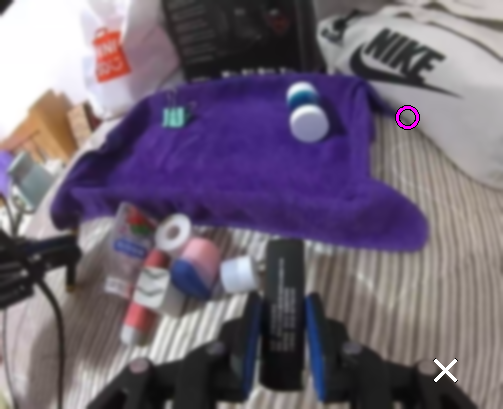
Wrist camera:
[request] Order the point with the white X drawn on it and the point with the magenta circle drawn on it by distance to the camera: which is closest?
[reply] The point with the white X drawn on it
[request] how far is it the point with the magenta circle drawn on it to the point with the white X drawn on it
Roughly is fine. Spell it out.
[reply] Twenty-four centimetres
